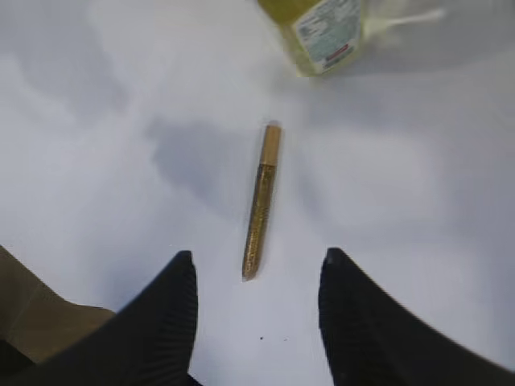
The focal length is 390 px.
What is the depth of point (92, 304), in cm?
37.7
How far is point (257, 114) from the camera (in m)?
0.335
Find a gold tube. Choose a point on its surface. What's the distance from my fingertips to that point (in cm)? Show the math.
Where the fingertips would meet: pixel (255, 260), depth: about 12.1 cm
Gold tube: pixel (263, 189), depth: about 32.0 cm
Forward = object depth - fingertip depth = 32.0 - 12.1 = 19.9 cm
Right of the fingertips: about 0.5 cm
Down from the fingertips: about -1.6 cm
Distance = sqrt(forward^2 + right^2 + down^2) = sqrt(19.9^2 + 0.5^2 + (-1.6)^2) = 20.0 cm
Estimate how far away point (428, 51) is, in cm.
30.1
